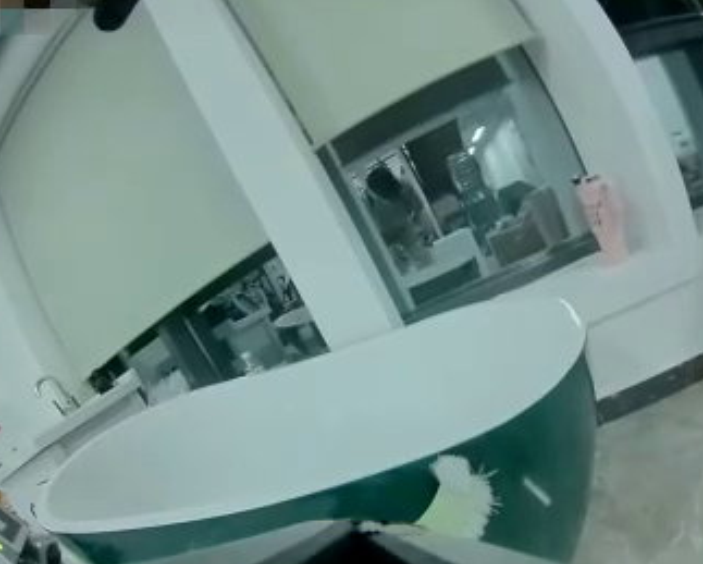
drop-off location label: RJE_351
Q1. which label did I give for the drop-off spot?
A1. The drop-off label is RJE_351.

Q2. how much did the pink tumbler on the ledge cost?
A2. I can't tell the pink tumbler's price from a photo.

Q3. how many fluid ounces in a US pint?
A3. 16 fluid ounces

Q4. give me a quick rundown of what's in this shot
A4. A tilted view of a tub that's white inside and dark green outside, with a bristly brush against its side, a pink tumbler on a ledge, and windows with pale blinds partly down behind it.

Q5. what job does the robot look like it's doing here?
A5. It looks like it's scrubbing the outside of a bathtub with a brush.

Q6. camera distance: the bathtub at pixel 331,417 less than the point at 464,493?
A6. No

